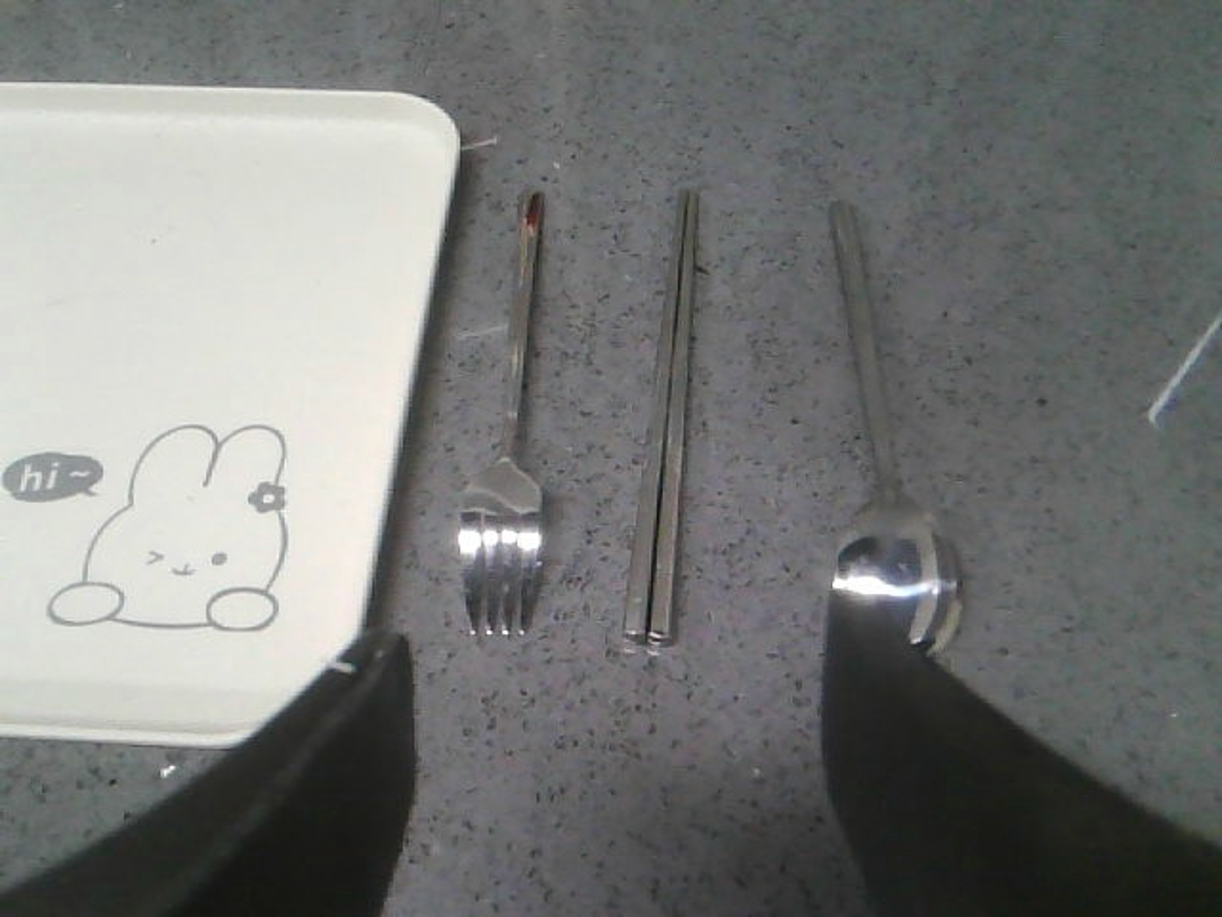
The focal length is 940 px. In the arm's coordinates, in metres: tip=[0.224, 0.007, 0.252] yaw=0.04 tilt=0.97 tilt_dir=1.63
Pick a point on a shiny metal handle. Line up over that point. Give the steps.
Shiny metal handle: pixel (850, 258)
Where the gripper would land: (654, 896)
Error right in the picture ≈ 0.083 m
Error up in the picture ≈ 0.214 m
Picture right, in the arm's axes = (cos(yaw), sin(yaw)) = (cos(0.04), sin(0.04)) = (0.999, 0.040)
Picture up, in the arm's axes = (-sin(yaw), cos(yaw)) = (-0.040, 0.999)
Move = error right * picture right + error up * picture up = 0.083 * (0.999, 0.040) + 0.214 * (-0.040, 0.999) = (0.074, 0.217) m
Goal = tip + move = (0.224, 0.007) + (0.074, 0.217) = (0.298, 0.224) m
Distance to move = sqrt(0.074^2 + 0.217^2) = 0.229 m
Lined up already (within 0.02 m)? 0.229 >= 0.02, so no
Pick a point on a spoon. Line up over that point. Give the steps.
Spoon: pixel (898, 564)
Where the gripper would land: (654, 896)
Error right in the picture ≈ 0.077 m
Error up in the picture ≈ 0.089 m
Picture right, in the arm's axes = (cos(yaw), sin(yaw)) = (cos(0.04), sin(0.04)) = (0.999, 0.040)
Picture up, in the arm's axes = (-sin(yaw), cos(yaw)) = (-0.040, 0.999)
Move = error right * picture right + error up * picture up = 0.077 * (0.999, 0.040) + 0.089 * (-0.040, 0.999) = (0.073, 0.092) m
Goal = tip + move = (0.224, 0.007) + (0.073, 0.092) = (0.297, 0.099) m
Distance to move = sqrt(0.073^2 + 0.092^2) = 0.117 m
Lined up already (within 0.02 m)? 0.117 >= 0.02, so no
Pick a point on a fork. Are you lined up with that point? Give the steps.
Fork: pixel (503, 497)
Where the gripper would land: (654, 896)
Error right in the picture ≈ -0.042 m
Error up in the picture ≈ 0.115 m
Picture right, in the arm's axes = (cos(yaw), sin(yaw)) = (cos(0.04), sin(0.04)) = (0.999, 0.040)
Picture up, in the arm's axes = (-sin(yaw), cos(yaw)) = (-0.040, 0.999)
Move = error right * picture right + error up * picture up = -0.042 * (0.999, 0.040) + 0.115 * (-0.040, 0.999) = (-0.047, 0.113) m
Goal = tip + move = (0.224, 0.007) + (-0.047, 0.113) = (0.177, 0.120) m
Distance to move = sqrt((-0.047)^2 + 0.113^2) = 0.122 m
Lined up (within 0.02 m)? 0.122 >= 0.02, so no
